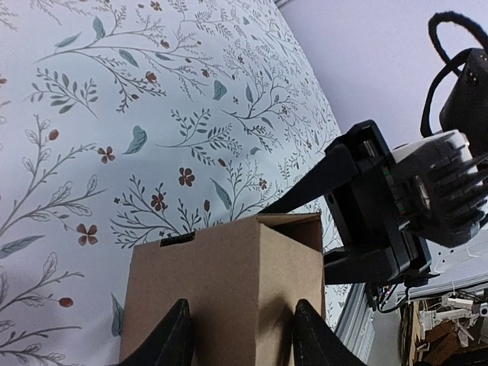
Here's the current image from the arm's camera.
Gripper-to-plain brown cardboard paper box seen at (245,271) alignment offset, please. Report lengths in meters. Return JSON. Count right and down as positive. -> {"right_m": 0.001, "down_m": -0.019}
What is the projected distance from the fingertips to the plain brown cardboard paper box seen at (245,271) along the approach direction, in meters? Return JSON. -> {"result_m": 0.005}
